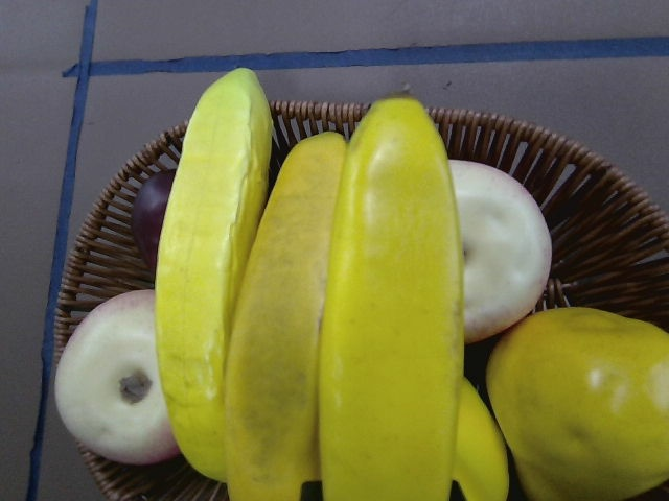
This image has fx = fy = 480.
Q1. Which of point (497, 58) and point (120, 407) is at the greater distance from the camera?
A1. point (497, 58)

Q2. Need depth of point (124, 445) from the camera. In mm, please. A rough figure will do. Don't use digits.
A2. two hundred seven millimetres

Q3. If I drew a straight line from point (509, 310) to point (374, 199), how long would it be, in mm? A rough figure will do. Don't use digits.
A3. eighty-two millimetres

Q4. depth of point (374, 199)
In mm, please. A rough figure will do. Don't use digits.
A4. one hundred thirty millimetres

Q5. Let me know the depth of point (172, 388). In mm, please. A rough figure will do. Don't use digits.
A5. one hundred eighty-three millimetres

